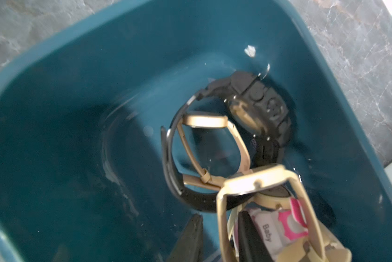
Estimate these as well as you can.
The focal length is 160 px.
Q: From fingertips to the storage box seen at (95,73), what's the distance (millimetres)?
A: 112 mm
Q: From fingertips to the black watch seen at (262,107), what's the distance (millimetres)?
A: 72 mm
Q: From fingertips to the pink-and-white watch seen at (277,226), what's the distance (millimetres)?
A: 33 mm
